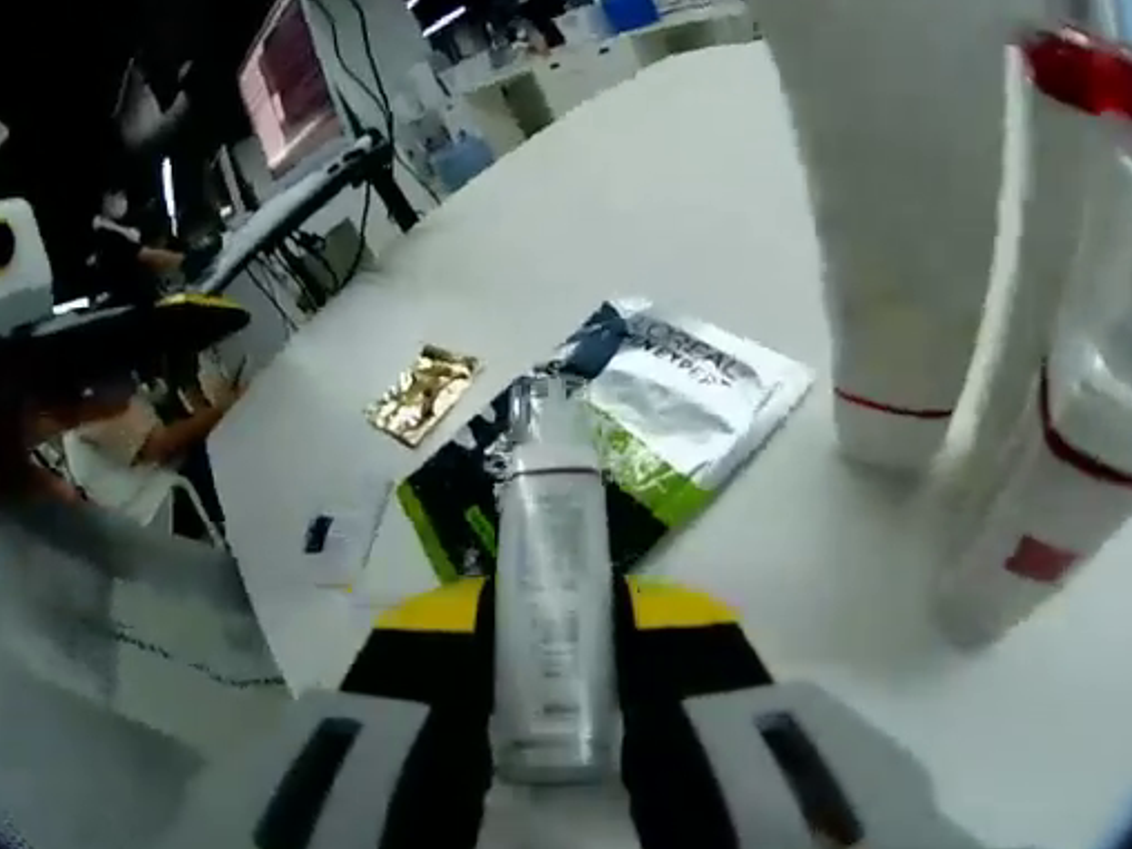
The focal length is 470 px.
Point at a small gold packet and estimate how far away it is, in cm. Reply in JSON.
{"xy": [440, 377], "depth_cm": 27.1}
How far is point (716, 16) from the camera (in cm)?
175.9
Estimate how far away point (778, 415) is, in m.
0.154
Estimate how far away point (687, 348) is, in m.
0.197
